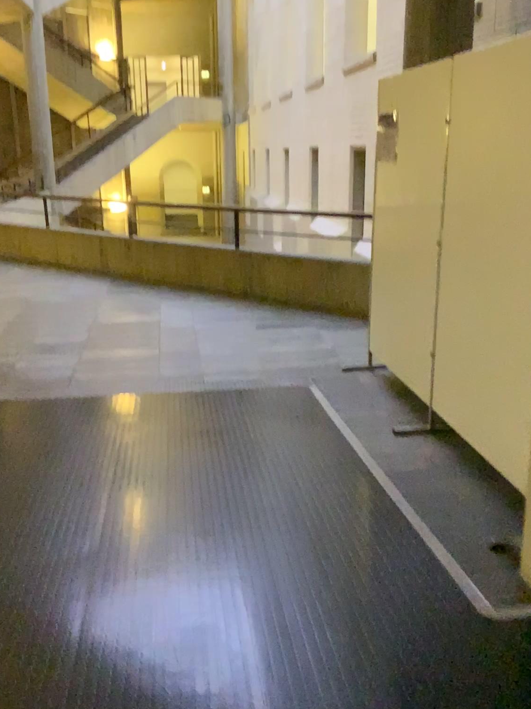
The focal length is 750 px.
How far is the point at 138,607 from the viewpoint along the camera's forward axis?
7.52ft

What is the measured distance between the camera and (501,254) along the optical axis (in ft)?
10.5

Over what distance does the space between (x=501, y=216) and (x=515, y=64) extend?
0.60 metres

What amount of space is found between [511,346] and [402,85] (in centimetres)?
199

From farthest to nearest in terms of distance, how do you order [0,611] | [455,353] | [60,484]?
1. [455,353]
2. [60,484]
3. [0,611]

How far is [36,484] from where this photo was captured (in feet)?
10.6

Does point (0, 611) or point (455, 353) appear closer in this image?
point (0, 611)

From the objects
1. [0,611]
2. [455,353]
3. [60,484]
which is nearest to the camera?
[0,611]

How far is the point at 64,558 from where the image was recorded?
8.51ft

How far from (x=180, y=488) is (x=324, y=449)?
2.73 feet

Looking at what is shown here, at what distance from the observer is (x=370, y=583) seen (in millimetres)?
2427

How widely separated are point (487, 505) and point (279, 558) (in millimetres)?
1155

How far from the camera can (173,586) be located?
7.93ft

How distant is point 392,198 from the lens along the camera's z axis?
4.57 metres

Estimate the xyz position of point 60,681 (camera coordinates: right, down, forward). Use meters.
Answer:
(-0.53, 0.85, 1.95)

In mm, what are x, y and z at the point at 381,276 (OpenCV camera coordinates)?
(744, -502, 4793)

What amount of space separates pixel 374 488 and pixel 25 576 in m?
1.46

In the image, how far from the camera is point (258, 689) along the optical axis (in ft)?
6.33

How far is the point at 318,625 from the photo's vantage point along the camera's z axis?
86.8 inches

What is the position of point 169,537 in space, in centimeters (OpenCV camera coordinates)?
(-35, 67, 276)

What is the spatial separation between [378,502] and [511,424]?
669 mm
